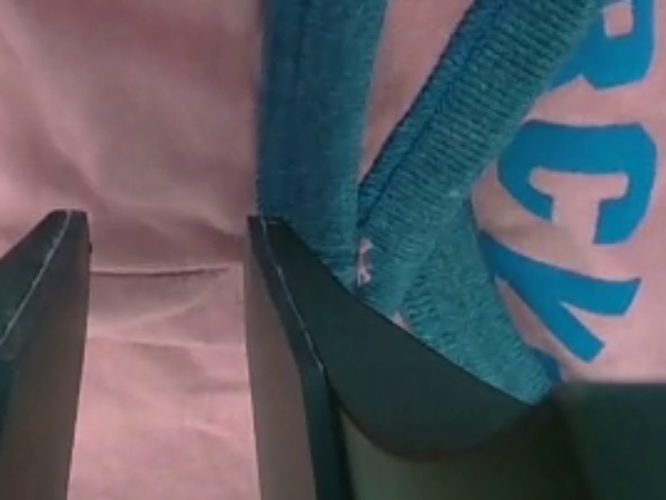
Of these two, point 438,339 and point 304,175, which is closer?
point 304,175

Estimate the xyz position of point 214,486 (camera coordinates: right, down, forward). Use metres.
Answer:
(-0.024, 0.046, 0.197)

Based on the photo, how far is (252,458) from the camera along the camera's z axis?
194 mm

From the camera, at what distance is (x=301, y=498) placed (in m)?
0.083

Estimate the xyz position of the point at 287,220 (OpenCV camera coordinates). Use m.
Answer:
(-0.007, -0.005, 0.151)

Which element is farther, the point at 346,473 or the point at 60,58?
the point at 60,58

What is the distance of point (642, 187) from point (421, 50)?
4.7cm

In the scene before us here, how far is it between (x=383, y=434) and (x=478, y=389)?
0.77 inches

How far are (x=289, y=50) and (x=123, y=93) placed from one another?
0.026 m

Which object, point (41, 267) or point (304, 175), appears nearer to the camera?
point (41, 267)

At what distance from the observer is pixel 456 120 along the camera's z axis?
0.143 meters

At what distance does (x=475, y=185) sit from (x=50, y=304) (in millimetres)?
82

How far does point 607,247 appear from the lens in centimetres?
16.9

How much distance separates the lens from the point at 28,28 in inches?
5.22

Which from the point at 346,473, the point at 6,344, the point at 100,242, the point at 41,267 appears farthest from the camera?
the point at 100,242

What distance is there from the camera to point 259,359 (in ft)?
0.412

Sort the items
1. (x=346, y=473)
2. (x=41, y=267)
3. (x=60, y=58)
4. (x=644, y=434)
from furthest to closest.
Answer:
(x=60, y=58)
(x=41, y=267)
(x=346, y=473)
(x=644, y=434)

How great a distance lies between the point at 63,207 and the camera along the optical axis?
156mm

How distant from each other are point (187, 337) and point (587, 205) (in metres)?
0.071

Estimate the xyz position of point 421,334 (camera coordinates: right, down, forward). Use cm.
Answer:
(1.4, 1.4, 17.0)

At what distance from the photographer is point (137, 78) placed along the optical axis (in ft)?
0.460

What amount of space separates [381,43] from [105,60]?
4.0 centimetres

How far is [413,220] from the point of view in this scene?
152 millimetres
